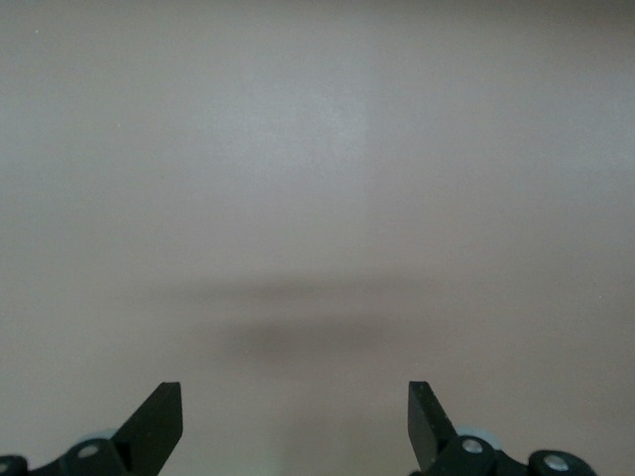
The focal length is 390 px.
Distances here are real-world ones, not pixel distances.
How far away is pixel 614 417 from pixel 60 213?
1.016 meters

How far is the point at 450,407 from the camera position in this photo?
674 millimetres

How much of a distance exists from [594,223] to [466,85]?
31.9 cm

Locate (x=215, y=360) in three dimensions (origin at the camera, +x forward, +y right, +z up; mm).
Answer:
(642, -176, -198)

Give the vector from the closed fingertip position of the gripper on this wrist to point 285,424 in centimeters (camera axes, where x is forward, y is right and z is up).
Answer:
(50.0, -5.1, -25.5)

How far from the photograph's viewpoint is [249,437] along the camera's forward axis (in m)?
0.664

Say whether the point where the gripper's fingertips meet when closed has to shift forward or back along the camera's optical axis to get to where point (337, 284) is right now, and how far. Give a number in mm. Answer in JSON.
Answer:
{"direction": "forward", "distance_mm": 471}

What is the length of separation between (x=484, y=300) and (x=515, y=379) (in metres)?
0.158

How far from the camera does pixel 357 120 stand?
0.598m

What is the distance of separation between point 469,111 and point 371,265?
289mm

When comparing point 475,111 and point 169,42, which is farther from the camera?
point 475,111

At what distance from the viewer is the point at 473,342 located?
660 millimetres

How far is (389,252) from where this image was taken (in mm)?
631

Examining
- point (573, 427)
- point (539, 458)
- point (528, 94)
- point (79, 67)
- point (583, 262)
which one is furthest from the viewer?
point (573, 427)

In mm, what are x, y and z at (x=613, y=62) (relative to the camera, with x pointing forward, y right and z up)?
(604, 463, 284)

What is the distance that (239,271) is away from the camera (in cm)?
62.4

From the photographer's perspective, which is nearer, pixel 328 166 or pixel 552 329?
pixel 328 166

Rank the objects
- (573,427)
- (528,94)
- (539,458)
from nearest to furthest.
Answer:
(539,458)
(528,94)
(573,427)

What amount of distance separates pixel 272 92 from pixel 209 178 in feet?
0.538

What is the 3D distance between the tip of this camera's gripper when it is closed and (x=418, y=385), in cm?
5.1

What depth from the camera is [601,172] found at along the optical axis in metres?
0.629

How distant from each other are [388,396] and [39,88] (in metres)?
0.738

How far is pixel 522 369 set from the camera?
67.2 centimetres

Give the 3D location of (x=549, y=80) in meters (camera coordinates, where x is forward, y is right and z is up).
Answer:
(0.603, 0.362, 0.256)

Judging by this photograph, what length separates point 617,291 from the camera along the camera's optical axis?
0.661 metres

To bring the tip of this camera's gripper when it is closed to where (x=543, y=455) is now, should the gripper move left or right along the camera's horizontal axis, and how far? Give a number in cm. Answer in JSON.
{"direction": "right", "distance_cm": 6.7}
